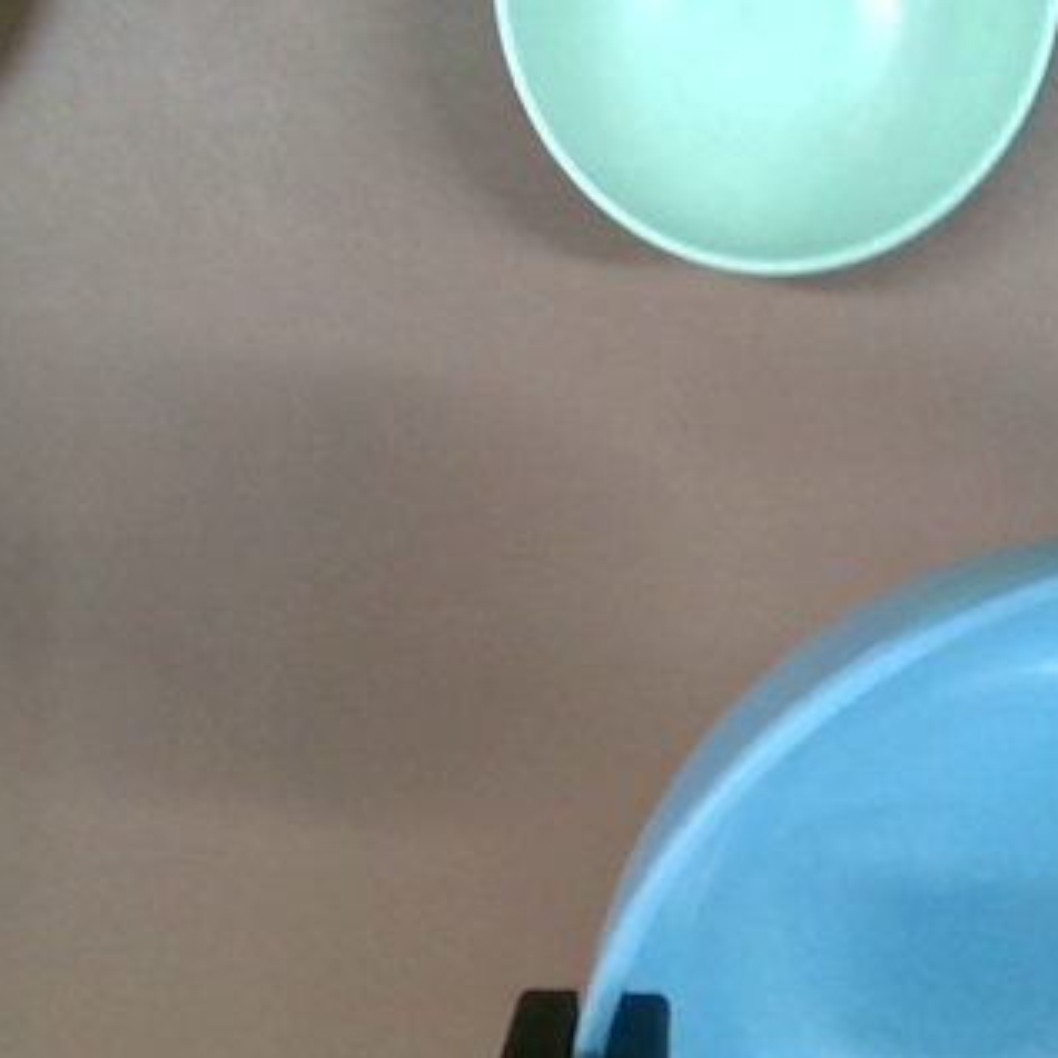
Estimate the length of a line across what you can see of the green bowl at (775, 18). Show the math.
Real size ≈ 13.2 cm
Opposite edges: (502, 41), (1049, 41)
Apparent size = 1049 − 502 = 547 px
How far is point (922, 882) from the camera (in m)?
0.190
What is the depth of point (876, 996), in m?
0.195
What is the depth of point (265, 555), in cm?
39.8
